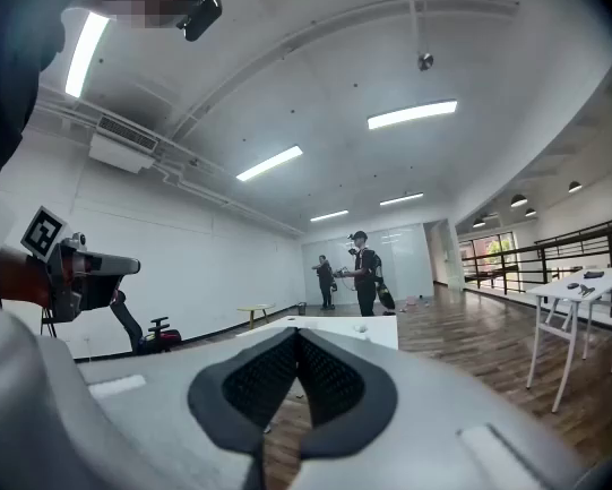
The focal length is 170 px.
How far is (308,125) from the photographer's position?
2660mm

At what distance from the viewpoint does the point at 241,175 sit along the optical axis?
251.3 cm

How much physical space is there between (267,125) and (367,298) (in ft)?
10.421

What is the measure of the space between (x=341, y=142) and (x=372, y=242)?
3.340 metres

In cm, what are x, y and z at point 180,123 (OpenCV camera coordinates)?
(-164.0, -162.1, 168.5)

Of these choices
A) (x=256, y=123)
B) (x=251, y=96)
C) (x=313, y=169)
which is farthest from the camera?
(x=313, y=169)

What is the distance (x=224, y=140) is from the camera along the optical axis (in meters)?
2.641

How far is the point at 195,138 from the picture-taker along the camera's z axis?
2.395 metres

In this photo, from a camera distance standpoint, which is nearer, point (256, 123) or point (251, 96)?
point (251, 96)

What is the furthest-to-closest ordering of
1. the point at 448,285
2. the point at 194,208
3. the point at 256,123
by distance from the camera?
the point at 448,285 > the point at 194,208 > the point at 256,123

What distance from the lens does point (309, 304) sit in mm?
5923

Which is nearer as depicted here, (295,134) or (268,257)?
(295,134)

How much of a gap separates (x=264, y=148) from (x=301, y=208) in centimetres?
296.5

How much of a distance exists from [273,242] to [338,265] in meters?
2.342

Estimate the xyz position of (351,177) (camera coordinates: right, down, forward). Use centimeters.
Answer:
(123.6, -184.3, 445.9)

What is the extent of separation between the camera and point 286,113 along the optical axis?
2365 millimetres

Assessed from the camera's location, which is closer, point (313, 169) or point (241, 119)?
point (241, 119)

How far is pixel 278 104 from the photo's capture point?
217.1cm

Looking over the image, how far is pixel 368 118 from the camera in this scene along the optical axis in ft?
5.597

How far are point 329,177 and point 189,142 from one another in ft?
10.909

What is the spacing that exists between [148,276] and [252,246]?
252.9cm

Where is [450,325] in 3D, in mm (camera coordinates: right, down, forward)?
(2245, 1221, 2079)

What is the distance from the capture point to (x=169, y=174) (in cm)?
211.9
